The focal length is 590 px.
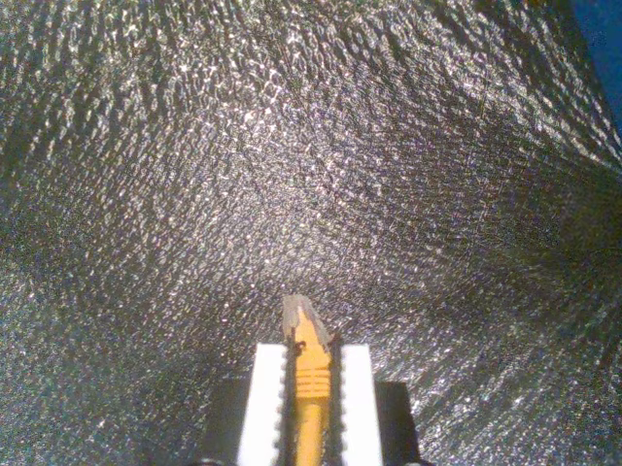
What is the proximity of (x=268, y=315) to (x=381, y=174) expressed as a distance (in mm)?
120

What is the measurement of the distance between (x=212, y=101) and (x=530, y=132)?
8.57 inches

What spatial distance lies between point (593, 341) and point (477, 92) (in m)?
0.181

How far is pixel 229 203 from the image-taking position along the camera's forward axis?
0.390 m

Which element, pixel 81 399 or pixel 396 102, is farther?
pixel 396 102

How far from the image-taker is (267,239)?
386 mm

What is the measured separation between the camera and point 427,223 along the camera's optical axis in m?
0.392

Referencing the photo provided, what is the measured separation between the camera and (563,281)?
38.6 centimetres

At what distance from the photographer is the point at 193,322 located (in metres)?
0.372

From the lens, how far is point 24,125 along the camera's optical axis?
1.296 ft

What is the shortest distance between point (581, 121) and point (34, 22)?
38.1 cm

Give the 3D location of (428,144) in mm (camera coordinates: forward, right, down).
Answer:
(403, 75, -59)

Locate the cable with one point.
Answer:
(309,389)

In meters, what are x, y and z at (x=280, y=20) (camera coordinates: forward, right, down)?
(0.415, -0.026, -0.147)

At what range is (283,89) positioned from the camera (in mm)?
407

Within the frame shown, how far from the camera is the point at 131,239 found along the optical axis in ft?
1.255

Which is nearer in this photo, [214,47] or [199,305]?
[199,305]

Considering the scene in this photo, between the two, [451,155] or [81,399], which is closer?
[81,399]
